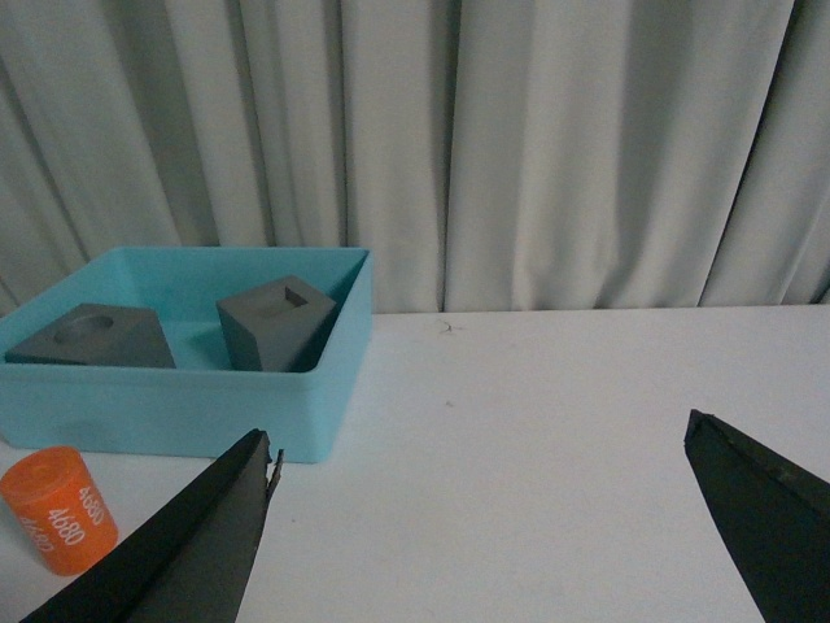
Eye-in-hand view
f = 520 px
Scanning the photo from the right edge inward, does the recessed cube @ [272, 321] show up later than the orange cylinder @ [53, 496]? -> no
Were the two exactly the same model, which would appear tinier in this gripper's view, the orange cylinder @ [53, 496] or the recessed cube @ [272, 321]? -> the recessed cube
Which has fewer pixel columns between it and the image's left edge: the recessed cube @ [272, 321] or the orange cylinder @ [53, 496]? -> the orange cylinder
